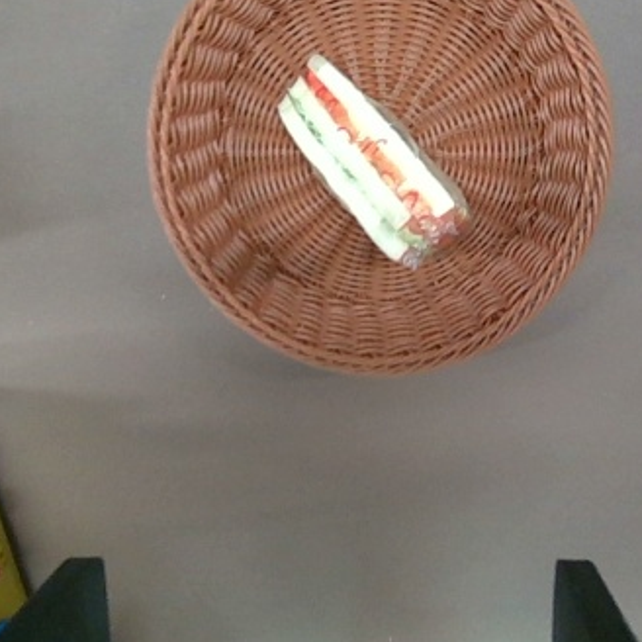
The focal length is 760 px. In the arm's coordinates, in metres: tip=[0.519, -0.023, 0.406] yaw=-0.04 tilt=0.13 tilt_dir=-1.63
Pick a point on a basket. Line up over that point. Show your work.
Basket: pixel (437, 14)
Where the gripper would land: (373, 241)
Offset right in the image ≈ 0.043 m
Offset up in the image ≈ 0.149 m
Image right, in the arm's axes = (cos(yaw), sin(yaw)) = (cos(-0.04), sin(-0.04)) = (0.999, -0.040)
Image up, in the arm's axes = (-sin(yaw), cos(yaw)) = (0.040, 0.999)
Move = offset right · image right + offset up · image up = 0.043 · (0.999, -0.040) + 0.149 · (0.040, 0.999) = (0.049, 0.147) m
New position = tip + move = (0.519, -0.023) + (0.049, 0.147) = (0.568, 0.124) m
Distance to move = √(0.049² + 0.147²) = 0.155 m
Lined up before the move (within 0.02 m)? 0.155 ≥ 0.02, so no
